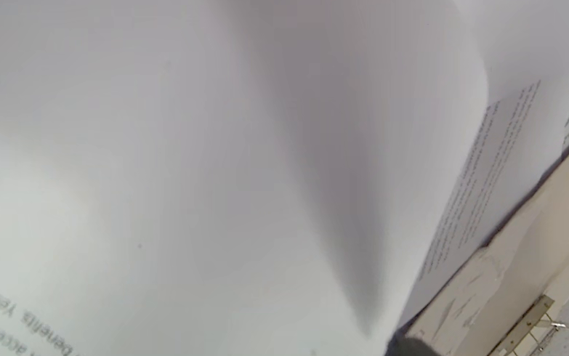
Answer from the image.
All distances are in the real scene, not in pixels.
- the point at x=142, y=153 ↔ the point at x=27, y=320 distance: 39mm.
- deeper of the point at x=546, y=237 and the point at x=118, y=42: The point at x=546, y=237.
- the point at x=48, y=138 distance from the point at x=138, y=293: 49mm.
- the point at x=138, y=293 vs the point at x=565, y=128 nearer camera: The point at x=138, y=293.
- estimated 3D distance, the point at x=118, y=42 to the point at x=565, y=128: 256mm.
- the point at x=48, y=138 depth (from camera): 75mm.
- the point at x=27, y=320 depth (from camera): 94mm.
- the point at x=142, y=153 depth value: 92mm.
